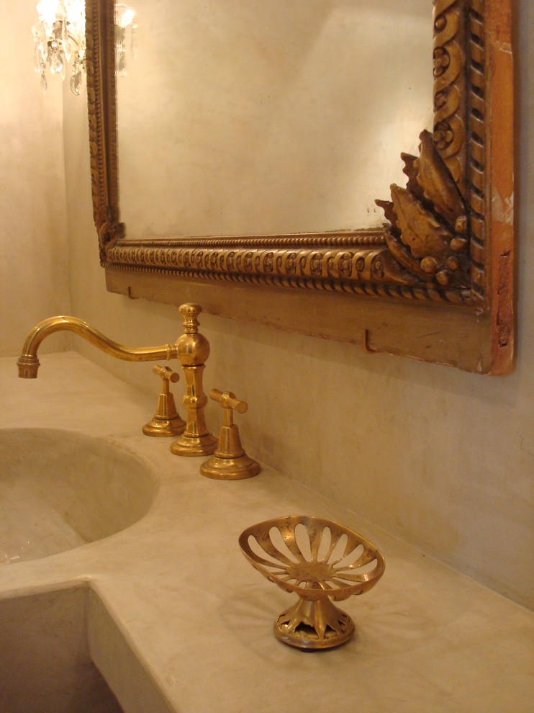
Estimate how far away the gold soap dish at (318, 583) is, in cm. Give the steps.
Opposite edges: (246, 559), (384, 559)
Actual size ≈ 10.2 cm
Size in the image = 384 - 246 = 138 px
Focal length ≈ 700 px
Depth = focal length × actual size / size in the image = 700 × 10.2 / 138 = 51.7 cm
